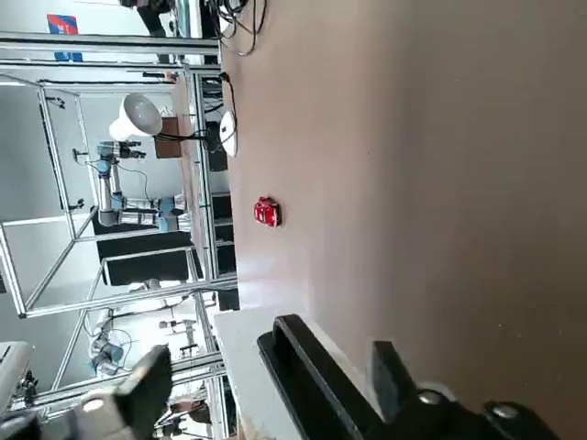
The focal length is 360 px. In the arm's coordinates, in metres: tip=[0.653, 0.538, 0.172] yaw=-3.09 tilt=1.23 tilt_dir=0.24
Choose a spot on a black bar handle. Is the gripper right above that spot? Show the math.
Black bar handle: at (317, 376)
Going straight down, the gripper lands at: (553, 282)
Offset right in the picture ≈ -0.006 m
Offset up in the picture ≈ -0.028 m
Picture right, in the arm's axes = (cos(yaw), sin(yaw)) = (cos(-3.09), sin(-3.09)) = (-0.999, -0.052)
Picture up, in the arm's axes = (-sin(yaw), cos(yaw)) = (0.052, -0.999)
Move = offset right × picture right + offset up × picture up = -0.006 × (-0.999, -0.052) + (-0.028) × (0.052, -0.999) = (0.005, 0.028) m
Goal = tip + move = (0.653, 0.538) + (0.005, 0.028) = (0.658, 0.566) m
Distance to move = √(0.005² + 0.028²) = 0.028 m
Lined up (within 0.02 m)? 0.028 ≥ 0.02, so no
